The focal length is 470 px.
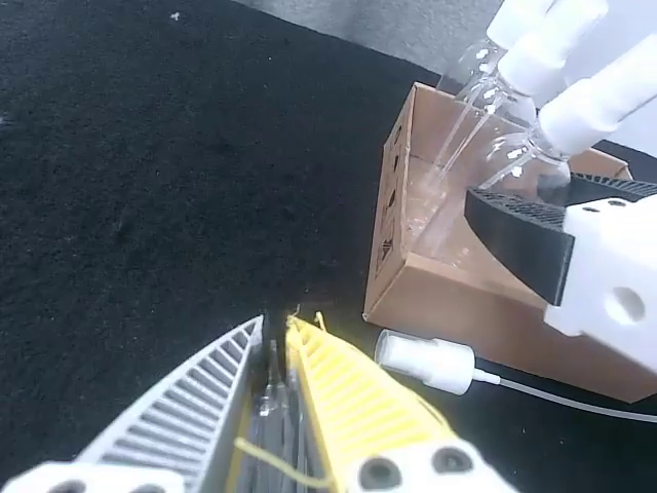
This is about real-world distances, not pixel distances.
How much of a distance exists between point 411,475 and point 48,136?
27.1 cm

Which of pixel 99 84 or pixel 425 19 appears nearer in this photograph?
pixel 99 84

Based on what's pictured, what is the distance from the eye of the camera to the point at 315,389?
4.08 inches

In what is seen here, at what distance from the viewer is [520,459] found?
215mm

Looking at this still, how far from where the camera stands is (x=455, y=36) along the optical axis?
0.552 meters

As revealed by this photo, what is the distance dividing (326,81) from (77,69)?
0.599 feet

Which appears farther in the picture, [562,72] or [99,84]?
[99,84]

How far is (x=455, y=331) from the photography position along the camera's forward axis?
22.9 cm

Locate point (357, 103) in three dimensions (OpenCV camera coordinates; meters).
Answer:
(0.032, -0.111, 0.375)

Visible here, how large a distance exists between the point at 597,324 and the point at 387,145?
0.732 ft

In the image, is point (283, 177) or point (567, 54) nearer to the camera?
point (567, 54)

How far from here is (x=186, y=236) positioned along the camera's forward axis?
24.5 centimetres

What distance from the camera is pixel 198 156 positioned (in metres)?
0.286

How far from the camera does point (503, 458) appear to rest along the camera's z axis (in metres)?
0.213

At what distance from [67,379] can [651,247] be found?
204 mm

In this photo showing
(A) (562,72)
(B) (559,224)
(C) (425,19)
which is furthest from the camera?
(C) (425,19)

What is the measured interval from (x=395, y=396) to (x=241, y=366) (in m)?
0.037

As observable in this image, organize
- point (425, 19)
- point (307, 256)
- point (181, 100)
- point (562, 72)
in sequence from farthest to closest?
point (425, 19)
point (181, 100)
point (307, 256)
point (562, 72)

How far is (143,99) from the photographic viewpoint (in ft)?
1.007

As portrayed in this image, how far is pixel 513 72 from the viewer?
0.717 ft

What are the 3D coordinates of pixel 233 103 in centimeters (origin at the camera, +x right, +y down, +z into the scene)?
(-6.0, -9.8, 33.1)

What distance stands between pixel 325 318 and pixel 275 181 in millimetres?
99

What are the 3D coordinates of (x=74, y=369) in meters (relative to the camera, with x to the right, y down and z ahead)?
(-0.098, 0.052, 0.189)
